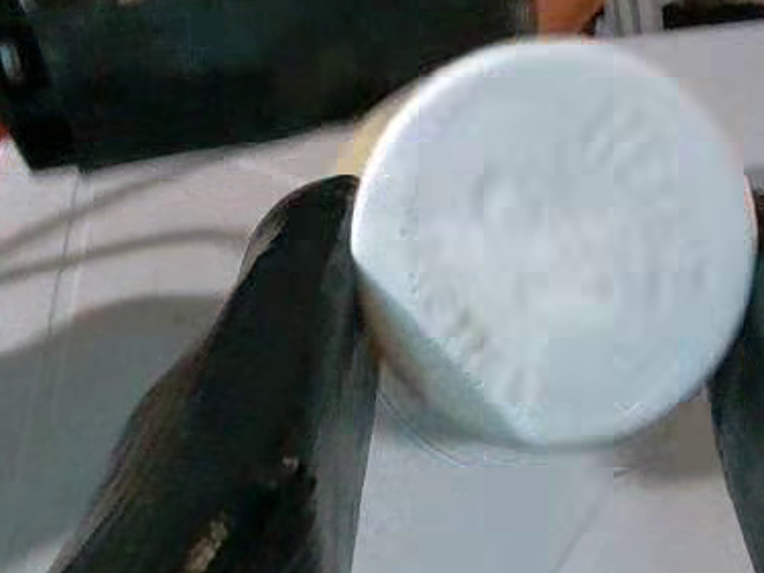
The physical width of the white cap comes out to 4 centimetres.
